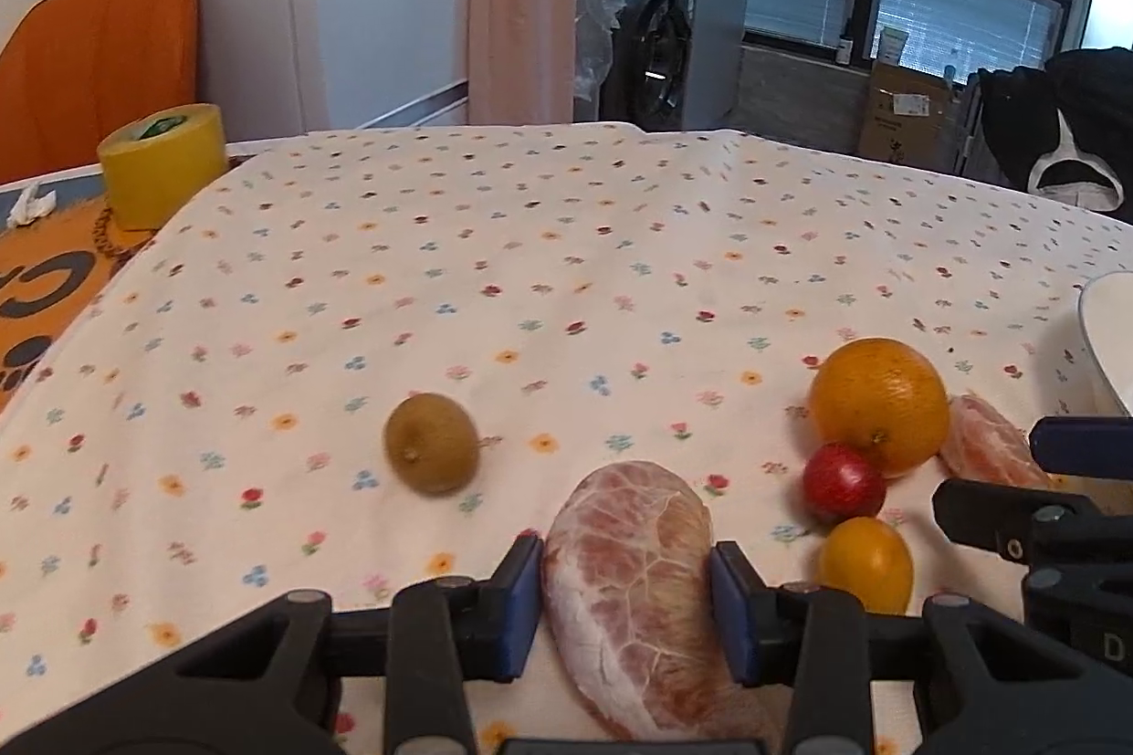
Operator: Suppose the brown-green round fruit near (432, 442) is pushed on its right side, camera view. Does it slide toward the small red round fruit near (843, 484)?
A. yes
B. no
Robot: B. no
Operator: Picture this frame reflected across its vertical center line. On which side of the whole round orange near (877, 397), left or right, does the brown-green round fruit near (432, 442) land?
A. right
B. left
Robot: A. right
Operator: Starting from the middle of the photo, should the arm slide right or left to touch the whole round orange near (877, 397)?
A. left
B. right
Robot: B. right
